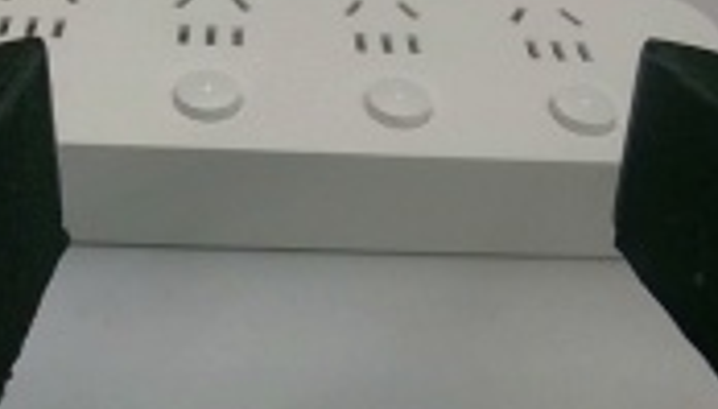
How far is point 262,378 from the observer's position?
0.601ft

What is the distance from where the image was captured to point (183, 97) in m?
0.189

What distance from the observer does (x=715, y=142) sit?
0.095 meters

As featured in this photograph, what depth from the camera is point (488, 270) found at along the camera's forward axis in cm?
21.1

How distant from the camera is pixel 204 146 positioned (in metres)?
0.184

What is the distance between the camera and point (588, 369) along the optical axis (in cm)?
19.6

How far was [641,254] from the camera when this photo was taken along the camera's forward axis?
10.8 centimetres

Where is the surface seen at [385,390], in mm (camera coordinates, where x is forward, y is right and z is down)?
(185, 5, 37)

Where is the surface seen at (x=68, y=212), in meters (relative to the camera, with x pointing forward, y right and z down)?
(0.193, -0.064, 0.002)

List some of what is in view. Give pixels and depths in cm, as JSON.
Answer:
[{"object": "long white plastic power strip", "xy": [295, 113], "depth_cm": 19.3}]

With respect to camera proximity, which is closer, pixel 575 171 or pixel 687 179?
pixel 687 179

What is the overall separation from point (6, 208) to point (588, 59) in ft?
0.541

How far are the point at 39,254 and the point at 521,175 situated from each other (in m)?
0.121

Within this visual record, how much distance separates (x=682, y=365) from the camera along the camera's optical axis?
0.199 m

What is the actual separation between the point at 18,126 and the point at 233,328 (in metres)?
0.105

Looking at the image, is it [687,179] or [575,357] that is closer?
[687,179]

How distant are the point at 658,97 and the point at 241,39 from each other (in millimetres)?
126
